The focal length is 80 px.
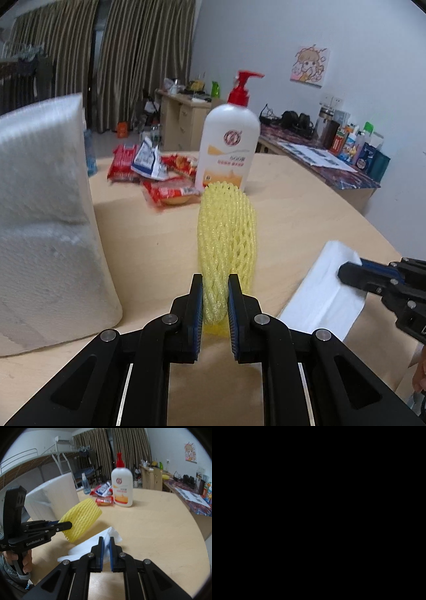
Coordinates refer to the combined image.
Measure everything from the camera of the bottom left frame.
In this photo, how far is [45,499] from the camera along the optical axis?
0.576ft

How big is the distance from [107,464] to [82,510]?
367.1 cm

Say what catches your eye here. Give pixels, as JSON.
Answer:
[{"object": "white tissue", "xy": [91, 544]}, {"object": "small clear spray bottle", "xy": [85, 484]}]

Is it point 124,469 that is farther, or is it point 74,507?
point 124,469

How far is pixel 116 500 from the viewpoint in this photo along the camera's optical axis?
313 millimetres

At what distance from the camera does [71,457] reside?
2.523 metres

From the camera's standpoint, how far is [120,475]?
23.4 centimetres

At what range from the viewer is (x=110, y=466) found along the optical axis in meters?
3.030

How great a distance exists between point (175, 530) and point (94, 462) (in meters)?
3.694

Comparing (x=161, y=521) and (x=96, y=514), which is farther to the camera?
(x=161, y=521)

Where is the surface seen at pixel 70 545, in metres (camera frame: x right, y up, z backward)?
(-0.102, -0.076, -0.205)

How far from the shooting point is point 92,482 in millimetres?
3312

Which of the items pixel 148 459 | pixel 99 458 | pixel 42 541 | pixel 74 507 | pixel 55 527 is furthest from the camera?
pixel 99 458

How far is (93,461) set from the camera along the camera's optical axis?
111.04 inches

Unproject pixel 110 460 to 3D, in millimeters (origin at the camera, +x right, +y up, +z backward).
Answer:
(215, 2484, -2856)

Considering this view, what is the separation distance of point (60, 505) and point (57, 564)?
0.179 metres

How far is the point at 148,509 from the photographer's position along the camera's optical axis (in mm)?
279

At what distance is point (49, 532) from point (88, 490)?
0.398m
